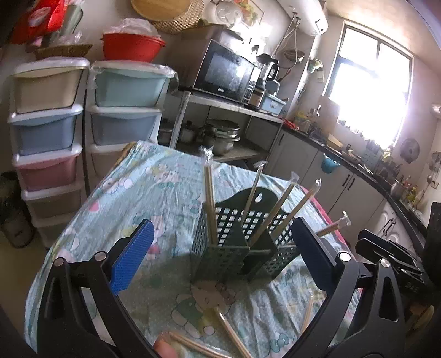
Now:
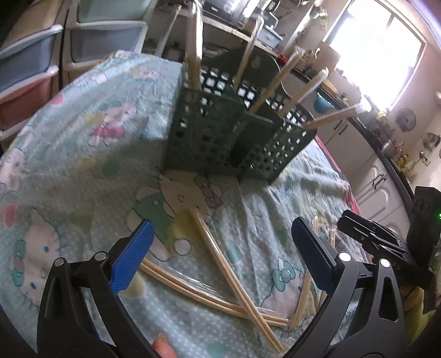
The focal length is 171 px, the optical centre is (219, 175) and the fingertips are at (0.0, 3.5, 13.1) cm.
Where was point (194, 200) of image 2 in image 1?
[216, 300]
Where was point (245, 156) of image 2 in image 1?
[251, 268]
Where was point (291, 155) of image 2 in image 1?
[288, 261]
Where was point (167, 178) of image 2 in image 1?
[197, 287]
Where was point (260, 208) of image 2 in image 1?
[263, 300]
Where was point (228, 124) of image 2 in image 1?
[237, 258]
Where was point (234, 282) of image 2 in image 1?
[242, 349]
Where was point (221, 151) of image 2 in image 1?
[233, 269]
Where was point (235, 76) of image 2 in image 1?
[243, 210]
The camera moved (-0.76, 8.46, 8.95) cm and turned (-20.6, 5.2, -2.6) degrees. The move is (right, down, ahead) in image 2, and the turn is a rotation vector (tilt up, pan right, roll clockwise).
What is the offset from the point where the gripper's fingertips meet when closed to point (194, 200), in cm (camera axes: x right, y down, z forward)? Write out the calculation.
In image 1: (216, 300)
Lens distortion: too large to triangulate
Depth ≈ 18.8 cm
Right of the camera ≈ -2.9 cm
Down from the camera ≈ 2.7 cm
Offset = (right, down, depth) - fingertips = (-2.9, 2.7, 18.8) - (0.0, 3.5, 13.1) = (-2.9, -0.8, 5.7) cm
Between the fingers? no
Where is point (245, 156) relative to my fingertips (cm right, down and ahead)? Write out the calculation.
In image 1: (251, 268)
Lens distortion: too large to triangulate
Depth ≈ 21.0 cm
Right of the camera ≈ 3.1 cm
Down from the camera ≈ -2.5 cm
Offset = (right, down, depth) - fingertips = (3.1, -2.5, 21.0) - (0.0, 3.5, 13.1) = (3.1, -6.0, 7.9) cm
Between the fingers? no
